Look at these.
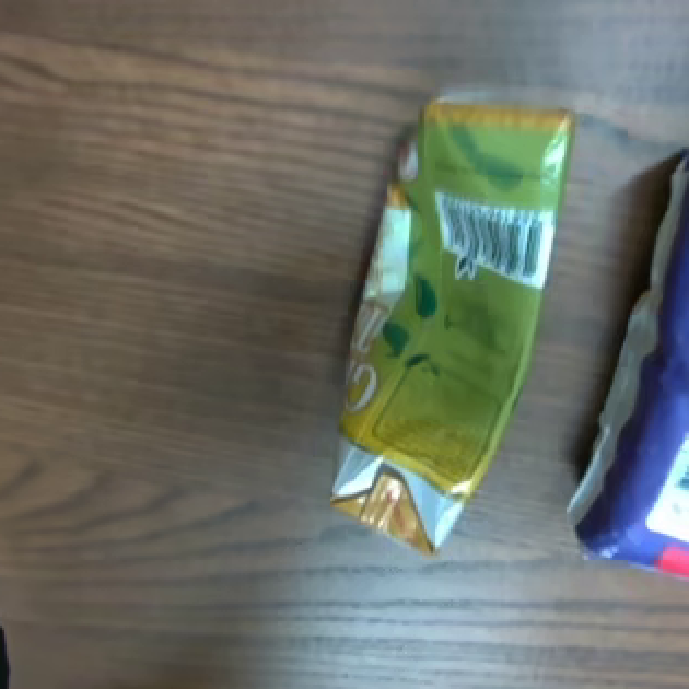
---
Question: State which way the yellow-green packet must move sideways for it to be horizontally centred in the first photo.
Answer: left

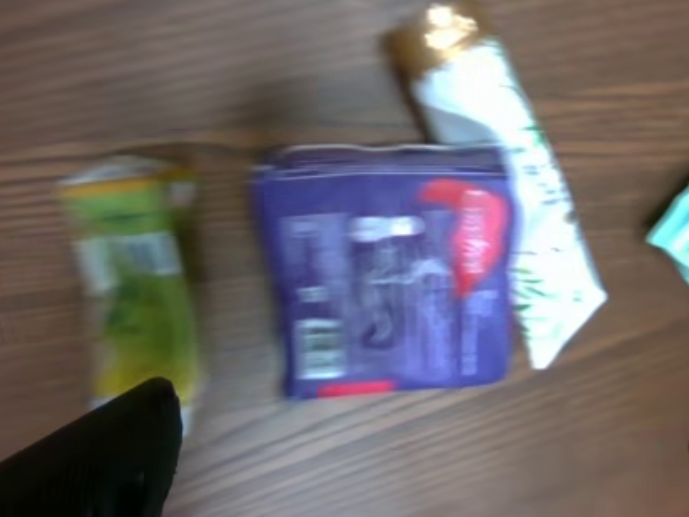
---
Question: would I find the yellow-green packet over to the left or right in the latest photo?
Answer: left

